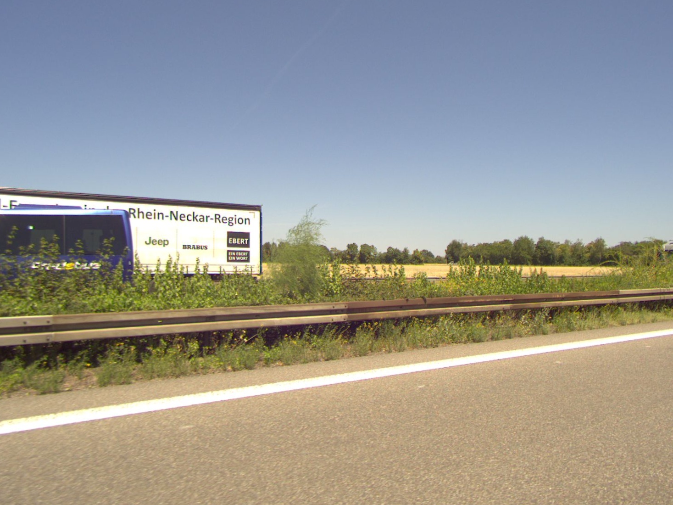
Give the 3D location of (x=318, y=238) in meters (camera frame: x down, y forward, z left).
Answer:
(-0.24, 7.65, 0.31)

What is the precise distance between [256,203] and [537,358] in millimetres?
15351

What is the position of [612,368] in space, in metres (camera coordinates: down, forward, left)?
(1.45, 6.08, -3.59)

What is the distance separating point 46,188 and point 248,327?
13.1 meters

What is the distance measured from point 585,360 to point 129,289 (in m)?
6.35

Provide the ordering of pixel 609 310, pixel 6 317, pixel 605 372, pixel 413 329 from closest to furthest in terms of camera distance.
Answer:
pixel 6 317 < pixel 605 372 < pixel 413 329 < pixel 609 310

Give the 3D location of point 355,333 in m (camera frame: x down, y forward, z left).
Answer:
(1.28, 7.47, -0.30)

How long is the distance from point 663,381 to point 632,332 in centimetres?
383

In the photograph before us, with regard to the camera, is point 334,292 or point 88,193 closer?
point 334,292

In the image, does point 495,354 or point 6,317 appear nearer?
point 6,317

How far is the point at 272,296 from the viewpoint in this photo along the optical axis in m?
6.75

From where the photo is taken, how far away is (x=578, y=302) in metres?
11.2

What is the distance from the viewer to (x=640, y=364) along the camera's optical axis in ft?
20.9

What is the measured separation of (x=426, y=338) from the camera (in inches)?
292

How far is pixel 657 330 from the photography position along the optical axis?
362 inches

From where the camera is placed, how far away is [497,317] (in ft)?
27.6

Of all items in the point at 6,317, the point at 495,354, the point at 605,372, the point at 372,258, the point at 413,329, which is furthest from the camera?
the point at 372,258

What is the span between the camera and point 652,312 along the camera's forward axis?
38.4ft

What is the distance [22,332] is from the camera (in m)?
4.82

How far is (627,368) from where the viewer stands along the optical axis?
20.0 feet

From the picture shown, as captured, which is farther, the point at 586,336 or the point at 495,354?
the point at 586,336

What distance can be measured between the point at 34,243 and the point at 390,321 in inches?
217

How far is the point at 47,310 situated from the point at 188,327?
5.26ft
